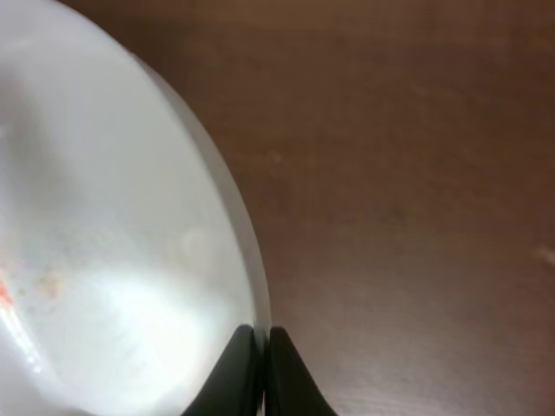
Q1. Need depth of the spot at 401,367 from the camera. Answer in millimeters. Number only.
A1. 263

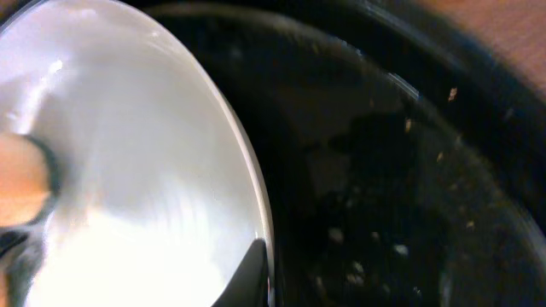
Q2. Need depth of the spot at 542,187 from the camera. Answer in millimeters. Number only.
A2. 78

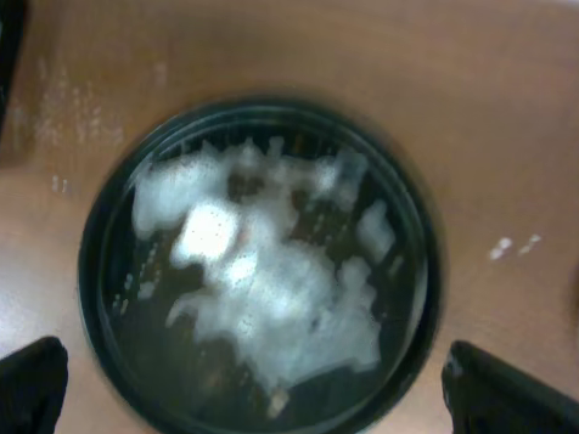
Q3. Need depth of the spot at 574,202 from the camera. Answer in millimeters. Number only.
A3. 401

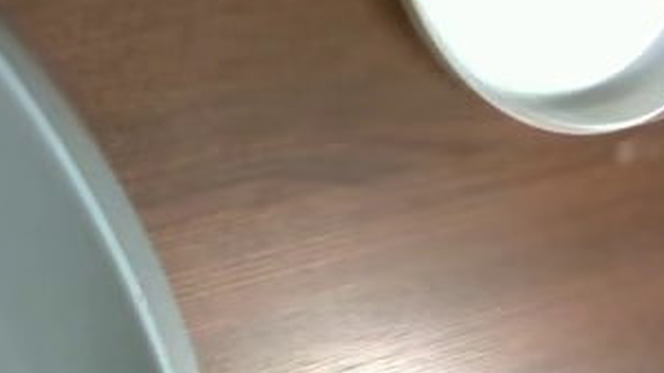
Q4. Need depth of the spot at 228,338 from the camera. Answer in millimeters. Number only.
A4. 269

